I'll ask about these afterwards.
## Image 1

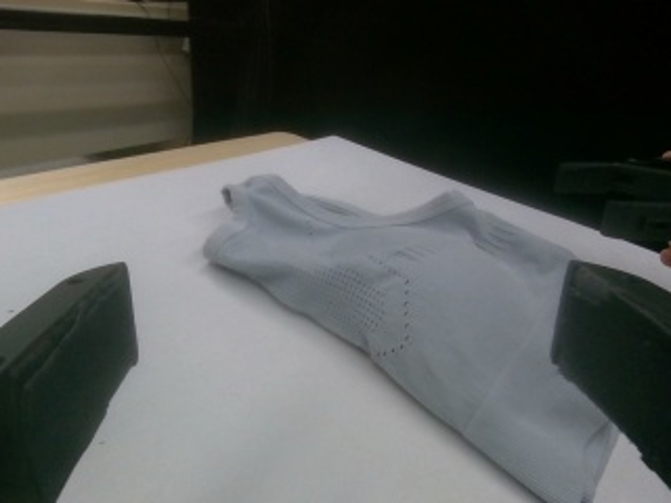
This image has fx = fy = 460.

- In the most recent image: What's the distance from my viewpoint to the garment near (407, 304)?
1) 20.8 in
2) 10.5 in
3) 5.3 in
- 2)
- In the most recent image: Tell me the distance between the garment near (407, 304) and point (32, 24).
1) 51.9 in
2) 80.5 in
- 1)
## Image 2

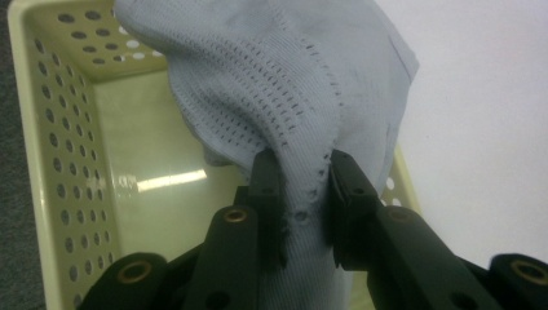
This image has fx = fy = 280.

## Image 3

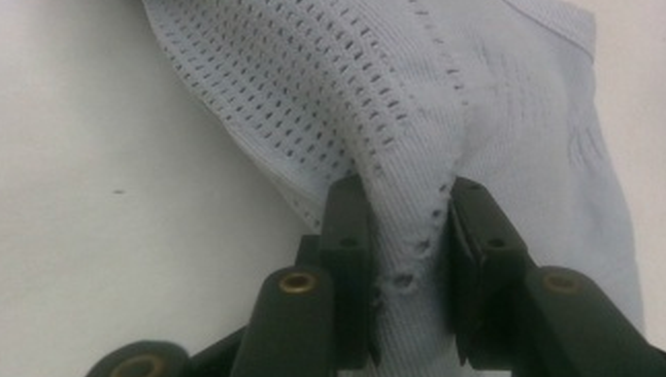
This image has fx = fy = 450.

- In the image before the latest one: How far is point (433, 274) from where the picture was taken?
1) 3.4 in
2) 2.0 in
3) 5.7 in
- 2)
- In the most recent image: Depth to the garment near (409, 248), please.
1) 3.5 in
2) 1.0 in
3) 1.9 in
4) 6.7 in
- 1)
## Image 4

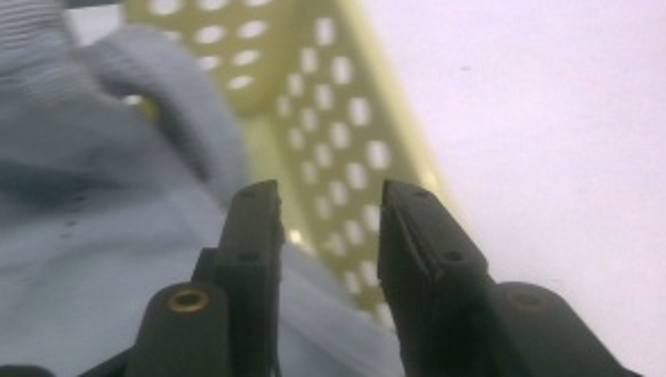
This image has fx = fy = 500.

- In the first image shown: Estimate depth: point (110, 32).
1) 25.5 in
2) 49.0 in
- 2)
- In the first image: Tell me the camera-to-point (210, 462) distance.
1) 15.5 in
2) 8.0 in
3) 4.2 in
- 2)
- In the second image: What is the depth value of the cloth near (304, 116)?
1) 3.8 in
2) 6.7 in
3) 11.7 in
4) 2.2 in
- 1)
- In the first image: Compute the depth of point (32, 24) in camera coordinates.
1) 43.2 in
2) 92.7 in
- 1)
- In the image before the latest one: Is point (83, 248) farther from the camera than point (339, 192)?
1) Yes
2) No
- 1)
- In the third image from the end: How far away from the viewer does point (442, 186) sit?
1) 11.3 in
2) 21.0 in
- 1)
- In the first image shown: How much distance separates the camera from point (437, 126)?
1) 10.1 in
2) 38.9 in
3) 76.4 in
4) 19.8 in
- 2)
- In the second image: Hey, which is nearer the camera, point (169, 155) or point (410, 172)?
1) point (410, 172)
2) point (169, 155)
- 2)
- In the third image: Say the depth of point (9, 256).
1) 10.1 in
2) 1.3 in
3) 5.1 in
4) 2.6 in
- 3)
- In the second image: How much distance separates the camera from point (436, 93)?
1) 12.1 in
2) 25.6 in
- 1)
